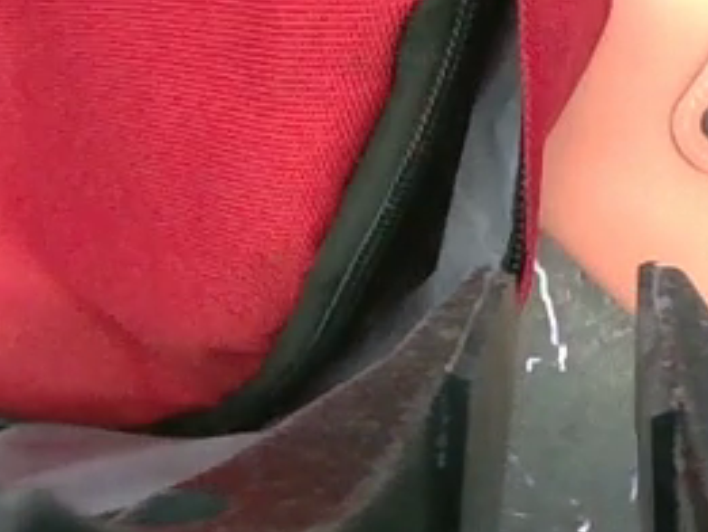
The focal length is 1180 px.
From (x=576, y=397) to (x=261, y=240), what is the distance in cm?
12.7

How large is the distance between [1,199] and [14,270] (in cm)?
1.6

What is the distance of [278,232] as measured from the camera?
206 mm

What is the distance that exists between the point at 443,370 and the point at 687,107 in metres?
0.16

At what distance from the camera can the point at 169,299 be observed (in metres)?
0.24

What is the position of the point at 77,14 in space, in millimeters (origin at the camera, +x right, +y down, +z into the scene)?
(-49, -46, 227)

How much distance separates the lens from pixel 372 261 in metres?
0.21

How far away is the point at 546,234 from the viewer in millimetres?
297

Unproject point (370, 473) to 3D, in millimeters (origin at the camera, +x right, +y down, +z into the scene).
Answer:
(2, 15, 92)

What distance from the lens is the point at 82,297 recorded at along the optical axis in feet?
0.91

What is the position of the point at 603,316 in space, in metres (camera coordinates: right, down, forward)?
(0.063, 0.013, 0.297)

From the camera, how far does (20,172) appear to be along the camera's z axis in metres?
0.27

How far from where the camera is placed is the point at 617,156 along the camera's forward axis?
0.27 metres

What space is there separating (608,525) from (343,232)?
0.481ft

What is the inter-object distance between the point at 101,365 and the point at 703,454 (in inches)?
8.72

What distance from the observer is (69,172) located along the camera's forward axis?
255 mm

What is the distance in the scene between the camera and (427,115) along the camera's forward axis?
18.8 centimetres
